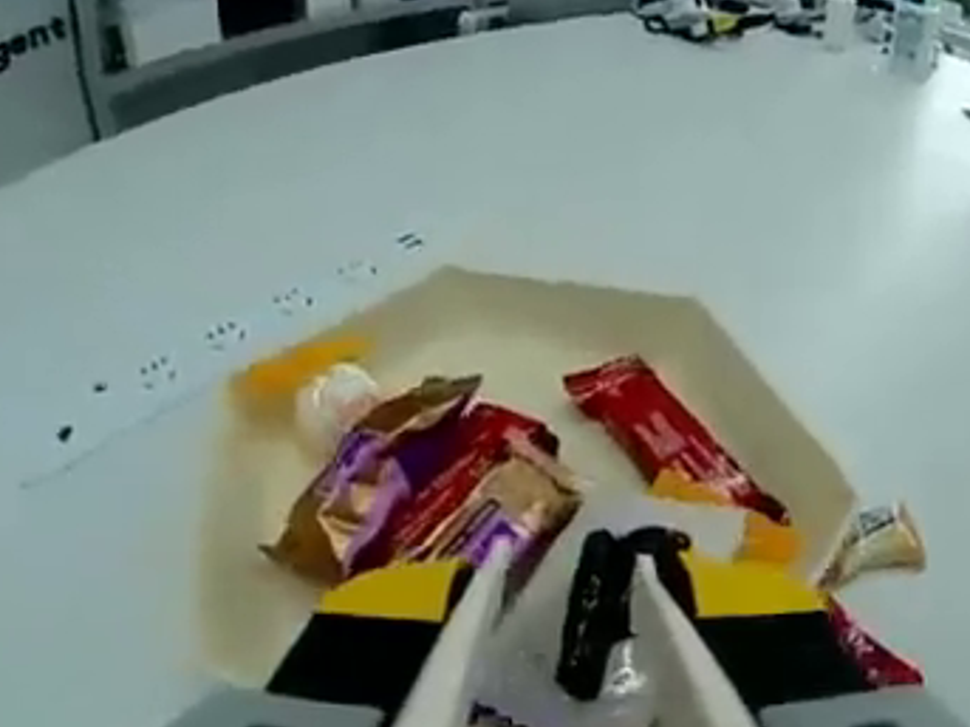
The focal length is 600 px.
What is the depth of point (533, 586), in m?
0.143
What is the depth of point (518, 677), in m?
0.124
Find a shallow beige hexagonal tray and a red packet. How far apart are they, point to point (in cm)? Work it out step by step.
Shallow beige hexagonal tray: pixel (521, 332), depth: about 25.1 cm
Red packet: pixel (617, 394), depth: about 21.5 cm
Difference across the image: about 4.3 cm
Depth difference = 25.1 - 21.5 = 3.6 cm
Total distance = sqrt(difference across the image^2 + depth difference^2) = sqrt(4.3^2 + 3.6^2) = 5.6 cm
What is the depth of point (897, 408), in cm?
23.3
